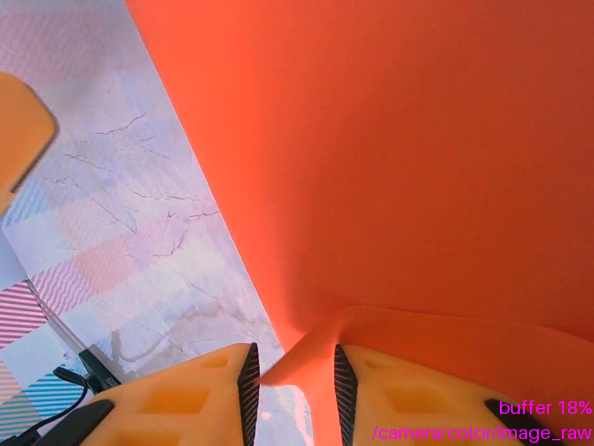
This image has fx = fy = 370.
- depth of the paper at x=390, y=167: 0.060 m.
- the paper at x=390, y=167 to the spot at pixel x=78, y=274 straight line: 0.274 m.
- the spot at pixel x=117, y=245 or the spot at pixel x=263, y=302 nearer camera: The spot at pixel x=263, y=302.
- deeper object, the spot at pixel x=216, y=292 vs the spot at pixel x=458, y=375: The spot at pixel x=216, y=292.
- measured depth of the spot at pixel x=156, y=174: 0.117 m.
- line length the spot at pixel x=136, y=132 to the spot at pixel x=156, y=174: 0.014 m.
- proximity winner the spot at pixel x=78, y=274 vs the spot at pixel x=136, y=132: The spot at pixel x=136, y=132.
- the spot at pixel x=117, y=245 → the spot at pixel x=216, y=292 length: 0.079 m.
